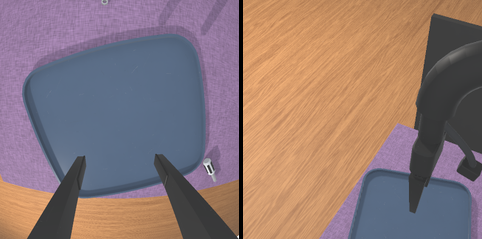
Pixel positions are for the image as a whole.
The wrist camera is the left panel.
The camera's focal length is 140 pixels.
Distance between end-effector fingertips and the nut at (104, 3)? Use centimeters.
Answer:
approx. 22.3 centimeters
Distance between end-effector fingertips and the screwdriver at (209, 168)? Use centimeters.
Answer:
approx. 23.5 centimeters
